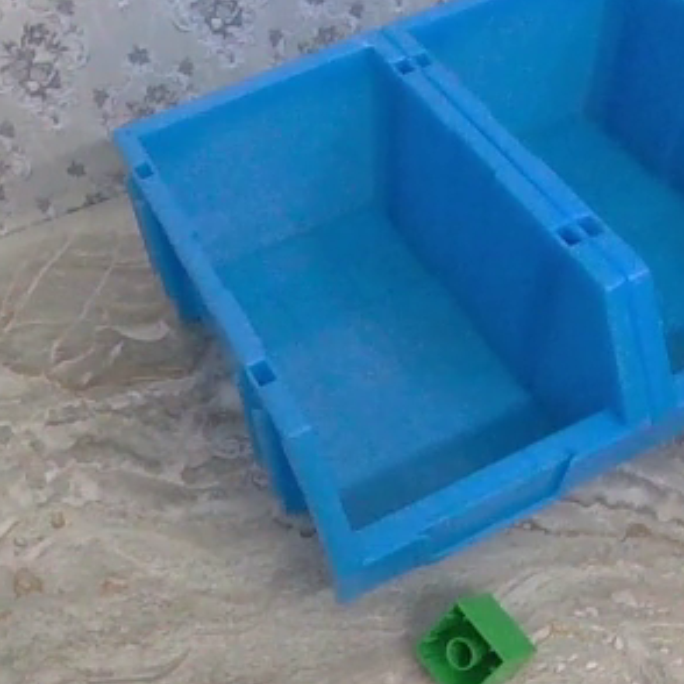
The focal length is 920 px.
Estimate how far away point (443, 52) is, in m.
0.492
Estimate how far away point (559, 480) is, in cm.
39.4
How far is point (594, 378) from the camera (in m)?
0.396
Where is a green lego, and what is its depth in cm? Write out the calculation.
Pixel: (473, 647)
Endpoints: (441, 619), (502, 680)
Apparent size = √((502 − 441)² + (680 − 619)²) = 86 px
Real size ≈ 3.6 cm
Distance = focal length × real size ÷ apparent size = 920 × 3.6 ÷ 86 = 38.5 cm
